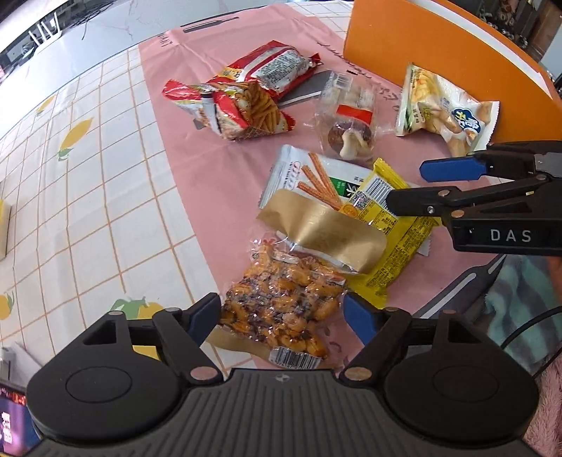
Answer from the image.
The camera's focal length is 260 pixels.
does the camera sit more than 100 millimetres from pixel (228,272)
=> yes
I need to know: is pixel (465,102) nearer the camera than pixel (260,323) is?
=> no
Tell me the distance between the camera and pixel (311,288). Measure in mm.
=> 148 millimetres
Compared with pixel (265,350), is pixel (131,71) closer to the camera?
=> no
How far does the camera sit from pixel (87,116), in mm?
=> 244 millimetres
